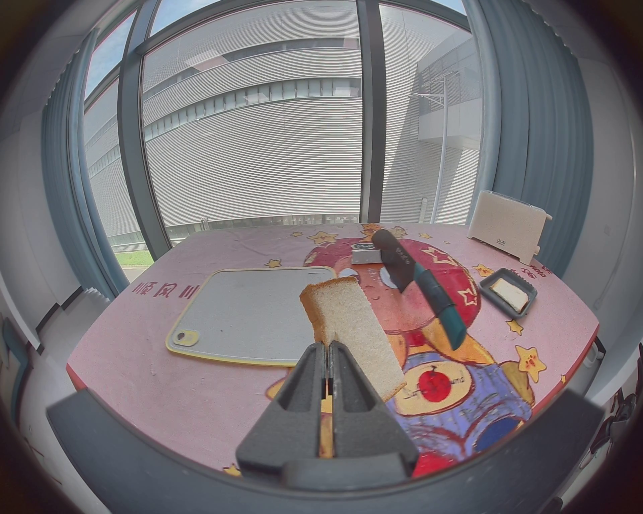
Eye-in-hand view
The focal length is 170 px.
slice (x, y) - (348,324)
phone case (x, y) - No phone case in this image
